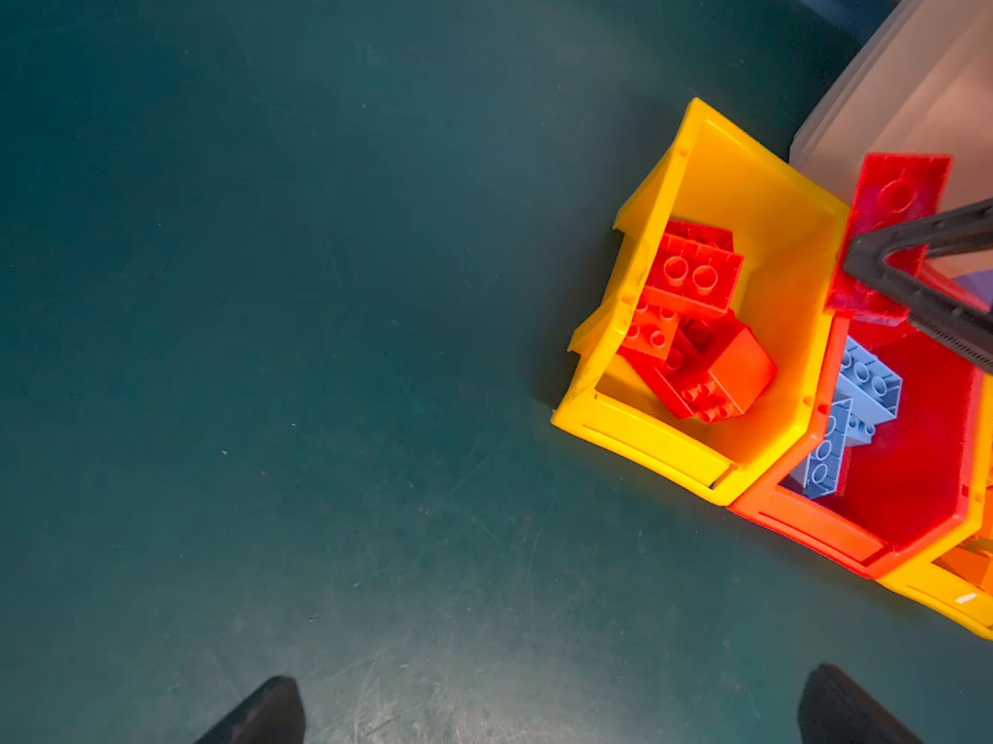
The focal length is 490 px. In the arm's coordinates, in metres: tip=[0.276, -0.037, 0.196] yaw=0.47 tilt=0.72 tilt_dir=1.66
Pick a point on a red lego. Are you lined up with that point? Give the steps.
Red lego: at (900, 179)
Going straight down, the gripper lands at: (434, 569)
Offset right in the picture ≈ 0.176 m
Offset up in the picture ≈ 0.159 m
Picture right, in the arm's axes = (cos(yaw), sin(yaw)) = (cos(0.47), sin(0.47)) = (0.892, 0.453)
Picture up, in the arm's axes = (-sin(yaw), cos(yaw)) = (-0.453, 0.892)
Move = offset right * picture right + offset up * picture up = 0.176 * (0.892, 0.453) + 0.159 * (-0.453, 0.892) = (0.085, 0.222) m
Goal = tip + move = (0.276, -0.037) + (0.085, 0.222) = (0.361, 0.185) m
Distance to move = sqrt(0.085^2 + 0.222^2) = 0.238 m
Lined up (within 0.02 m)? 0.238 >= 0.02, so no
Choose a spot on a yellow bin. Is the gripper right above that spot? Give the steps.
Yellow bin: at (719, 182)
Going straight down, the gripper lands at: (434, 569)
Offset right in the picture ≈ 0.153 m
Offset up in the picture ≈ 0.207 m
Picture right, in the arm's axes = (cos(yaw), sin(yaw)) = (cos(0.47), sin(0.47)) = (0.892, 0.453)
Picture up, in the arm's axes = (-sin(yaw), cos(yaw)) = (-0.453, 0.892)
Move = offset right * picture right + offset up * picture up = 0.153 * (0.892, 0.453) + 0.207 * (-0.453, 0.892) = (0.043, 0.254) m
Goal = tip + move = (0.276, -0.037) + (0.043, 0.254) = (0.319, 0.217) m
Distance to move = sqrt(0.043^2 + 0.254^2) = 0.258 m
Lined up (within 0.02 m)? 0.258 >= 0.02, so no
